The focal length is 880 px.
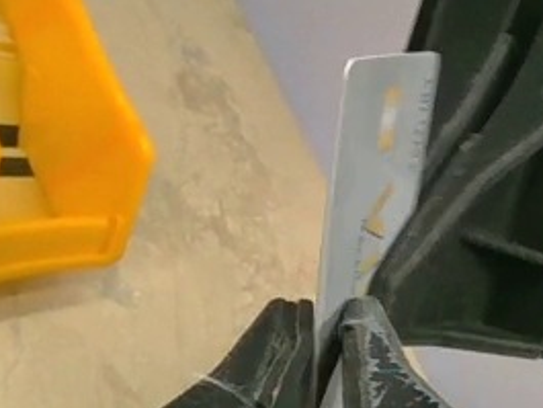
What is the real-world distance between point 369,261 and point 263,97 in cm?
68.7

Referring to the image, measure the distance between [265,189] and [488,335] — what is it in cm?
54.0

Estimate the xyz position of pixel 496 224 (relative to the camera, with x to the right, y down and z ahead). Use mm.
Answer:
(53, 5, 201)

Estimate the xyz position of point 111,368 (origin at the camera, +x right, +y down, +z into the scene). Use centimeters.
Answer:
(-8.5, 8.9, 49.6)

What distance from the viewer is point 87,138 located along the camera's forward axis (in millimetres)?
489

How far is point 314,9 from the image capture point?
87.4cm

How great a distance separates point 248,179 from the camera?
72.7 centimetres

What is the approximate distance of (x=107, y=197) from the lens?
484mm

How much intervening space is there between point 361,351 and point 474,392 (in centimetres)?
73.1

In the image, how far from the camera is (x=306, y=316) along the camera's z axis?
133mm

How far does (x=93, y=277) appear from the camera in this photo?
1.709ft

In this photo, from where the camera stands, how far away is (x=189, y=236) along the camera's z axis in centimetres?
62.0

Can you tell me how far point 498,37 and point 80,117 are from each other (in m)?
0.321

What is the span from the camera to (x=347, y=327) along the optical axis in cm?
12.7

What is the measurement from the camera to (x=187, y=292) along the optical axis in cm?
58.4

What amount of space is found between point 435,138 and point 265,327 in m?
0.085

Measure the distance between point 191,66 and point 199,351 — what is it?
0.276m

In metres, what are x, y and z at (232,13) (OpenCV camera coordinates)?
(-0.036, -0.188, 0.873)

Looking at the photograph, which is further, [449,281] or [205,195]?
[205,195]
